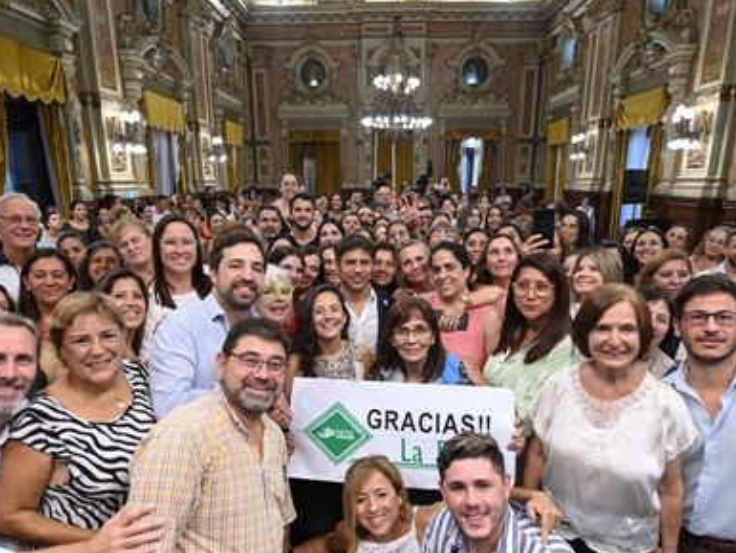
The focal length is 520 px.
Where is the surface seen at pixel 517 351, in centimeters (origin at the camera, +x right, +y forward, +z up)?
(76, 261, -39)

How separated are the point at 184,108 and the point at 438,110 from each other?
10.1 metres

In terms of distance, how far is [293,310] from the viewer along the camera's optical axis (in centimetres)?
345

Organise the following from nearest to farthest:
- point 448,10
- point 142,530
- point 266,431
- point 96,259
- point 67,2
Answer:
point 142,530 < point 266,431 < point 96,259 < point 67,2 < point 448,10

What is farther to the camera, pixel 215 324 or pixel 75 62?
pixel 75 62

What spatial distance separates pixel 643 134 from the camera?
43.1 feet

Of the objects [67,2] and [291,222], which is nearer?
[291,222]

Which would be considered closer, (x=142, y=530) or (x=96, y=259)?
(x=142, y=530)

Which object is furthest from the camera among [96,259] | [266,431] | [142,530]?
[96,259]

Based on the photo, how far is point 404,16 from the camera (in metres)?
19.8

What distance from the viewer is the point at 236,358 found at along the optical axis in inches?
67.2

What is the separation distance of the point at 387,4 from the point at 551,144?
780cm

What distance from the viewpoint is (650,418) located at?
1.75 meters

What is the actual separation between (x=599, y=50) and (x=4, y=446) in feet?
55.1

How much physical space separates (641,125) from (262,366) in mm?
13635

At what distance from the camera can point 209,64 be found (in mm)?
16371

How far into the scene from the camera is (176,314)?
2411mm

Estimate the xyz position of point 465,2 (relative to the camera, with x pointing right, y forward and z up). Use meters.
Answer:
(3.52, 19.69, 9.73)

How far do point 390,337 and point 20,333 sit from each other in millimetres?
1452

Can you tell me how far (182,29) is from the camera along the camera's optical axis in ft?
47.3

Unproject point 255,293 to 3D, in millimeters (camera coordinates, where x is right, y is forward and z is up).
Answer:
(-544, 2504, -93)

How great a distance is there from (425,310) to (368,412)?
54 centimetres

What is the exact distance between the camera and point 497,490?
5.04 feet
